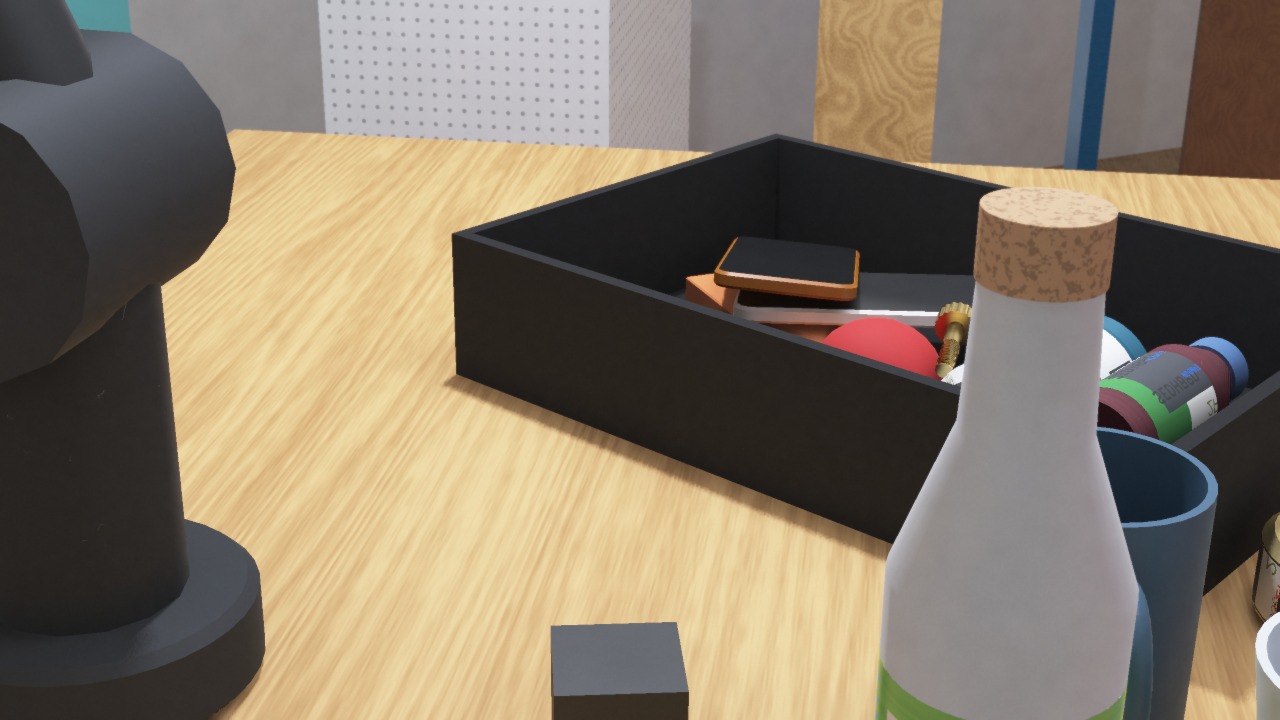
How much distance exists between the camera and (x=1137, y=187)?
3.955 ft

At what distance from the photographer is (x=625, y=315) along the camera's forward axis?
795mm

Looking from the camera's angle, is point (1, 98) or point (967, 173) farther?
point (967, 173)

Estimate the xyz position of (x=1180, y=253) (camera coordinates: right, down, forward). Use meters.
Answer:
(0.271, -0.053, 0.879)

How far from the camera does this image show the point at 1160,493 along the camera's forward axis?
1.925ft

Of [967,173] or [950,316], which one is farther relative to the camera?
[967,173]

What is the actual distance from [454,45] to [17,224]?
1.47m

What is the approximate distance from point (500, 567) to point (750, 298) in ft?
0.77

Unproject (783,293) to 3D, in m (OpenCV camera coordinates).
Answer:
(0.070, -0.032, 0.852)

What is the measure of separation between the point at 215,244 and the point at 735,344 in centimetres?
44.5

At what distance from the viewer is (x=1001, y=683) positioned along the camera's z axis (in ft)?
1.31

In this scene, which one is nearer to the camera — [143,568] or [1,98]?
[1,98]

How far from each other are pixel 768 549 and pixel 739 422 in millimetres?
68

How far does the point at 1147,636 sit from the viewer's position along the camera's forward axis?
51.0 centimetres

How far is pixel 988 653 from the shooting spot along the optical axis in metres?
0.40

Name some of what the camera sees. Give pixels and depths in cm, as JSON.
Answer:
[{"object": "bottle", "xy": [1018, 494], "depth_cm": 39.4}, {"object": "phone", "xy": [789, 268], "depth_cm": 88.4}]

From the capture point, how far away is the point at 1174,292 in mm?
887

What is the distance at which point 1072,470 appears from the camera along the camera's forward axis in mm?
395
